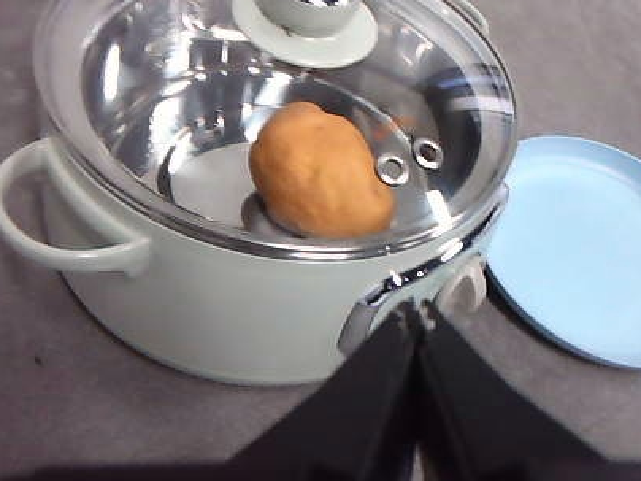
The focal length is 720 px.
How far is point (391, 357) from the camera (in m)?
0.105
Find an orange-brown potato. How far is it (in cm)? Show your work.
Position in the image: (319, 186)
Edge pixels: (265, 204), (368, 150)
Span in pixels = sqrt((368 - 265)**2 + (204 - 150)**2) = 116 px
Physical span ~ 6.4 cm
Depth = focal length * physical span / span in pixels = 720 * 6.4 / 116 = 39.7 cm
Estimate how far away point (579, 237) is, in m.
0.528
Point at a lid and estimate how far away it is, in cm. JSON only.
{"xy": [192, 30], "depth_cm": 43.0}
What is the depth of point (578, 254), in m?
0.515
